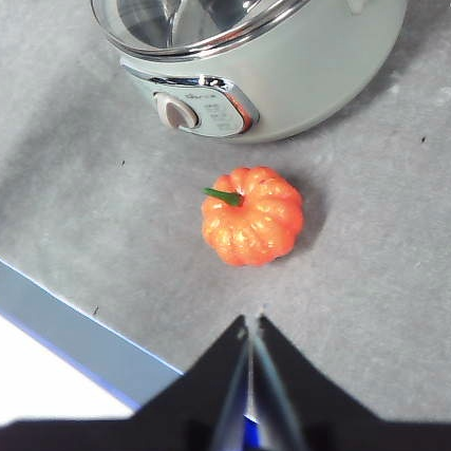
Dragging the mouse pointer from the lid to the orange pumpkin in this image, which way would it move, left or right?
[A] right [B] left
A
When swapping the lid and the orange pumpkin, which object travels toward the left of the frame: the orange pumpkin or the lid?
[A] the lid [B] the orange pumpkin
B
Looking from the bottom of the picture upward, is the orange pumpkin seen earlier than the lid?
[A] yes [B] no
A
